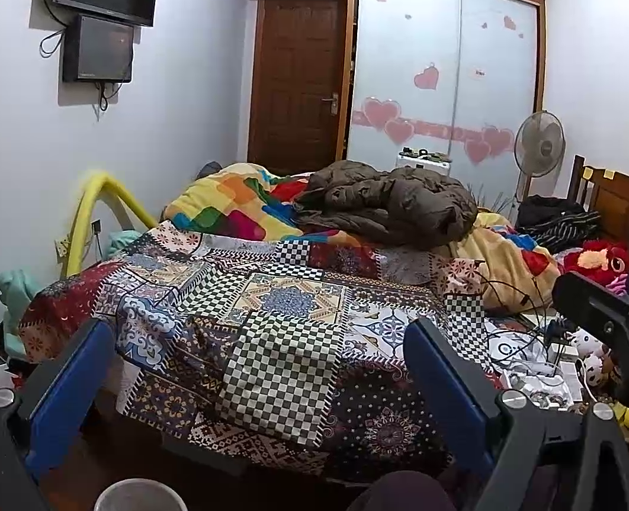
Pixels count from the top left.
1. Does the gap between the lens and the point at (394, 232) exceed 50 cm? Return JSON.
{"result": true}
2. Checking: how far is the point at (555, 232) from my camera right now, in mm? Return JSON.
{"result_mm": 1417}
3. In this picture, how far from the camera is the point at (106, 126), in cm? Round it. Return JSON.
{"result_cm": 141}
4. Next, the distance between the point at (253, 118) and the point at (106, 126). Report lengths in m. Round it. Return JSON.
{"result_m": 1.94}
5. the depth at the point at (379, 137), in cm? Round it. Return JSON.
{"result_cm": 250}
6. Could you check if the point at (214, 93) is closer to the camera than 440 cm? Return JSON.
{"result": true}
